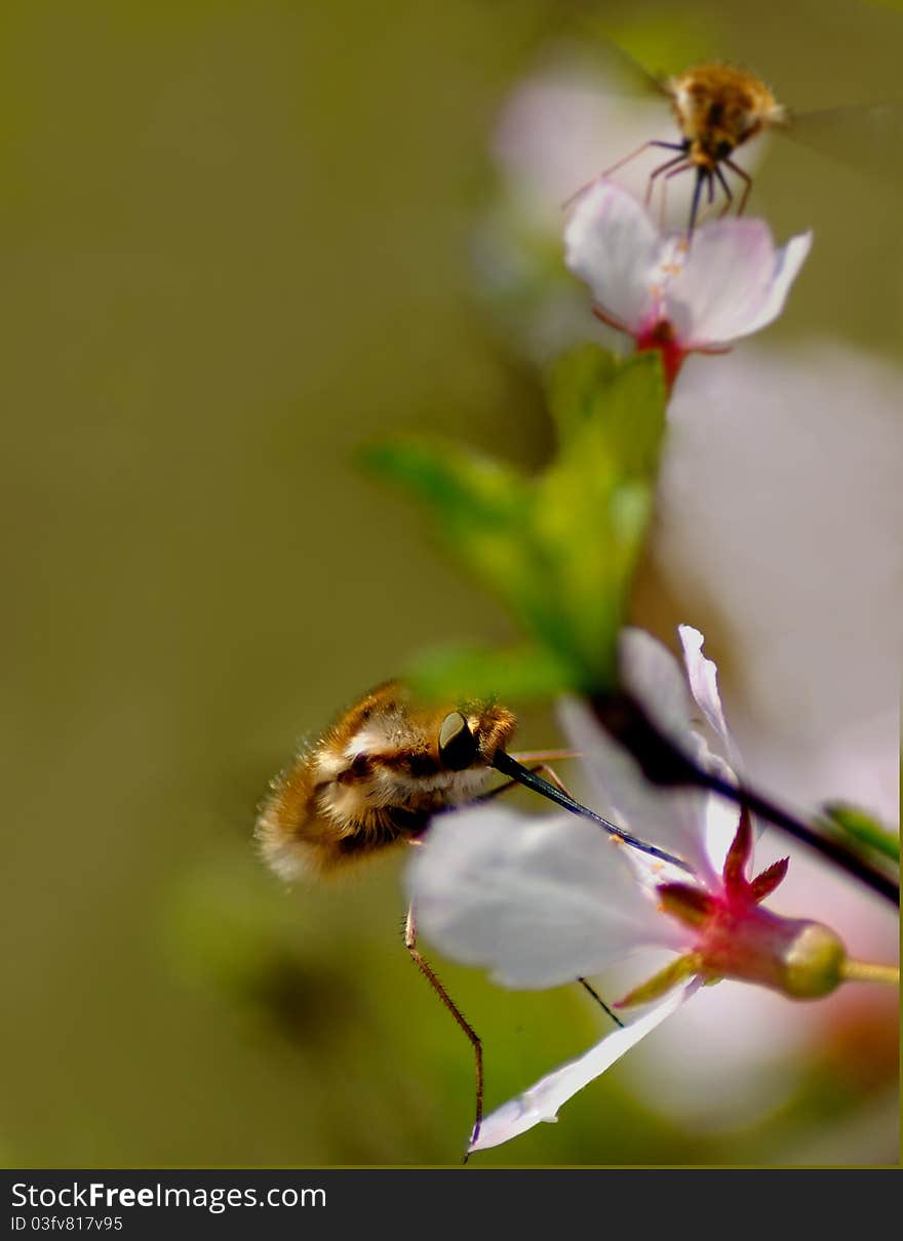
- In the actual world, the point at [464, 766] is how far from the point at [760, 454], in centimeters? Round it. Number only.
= 4
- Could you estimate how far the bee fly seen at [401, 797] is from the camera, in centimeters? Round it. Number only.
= 8
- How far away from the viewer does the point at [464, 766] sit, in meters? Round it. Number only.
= 0.08
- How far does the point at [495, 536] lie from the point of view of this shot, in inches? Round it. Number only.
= 2
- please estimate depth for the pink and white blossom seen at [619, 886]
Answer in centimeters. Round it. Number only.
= 7
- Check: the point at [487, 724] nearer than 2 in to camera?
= no
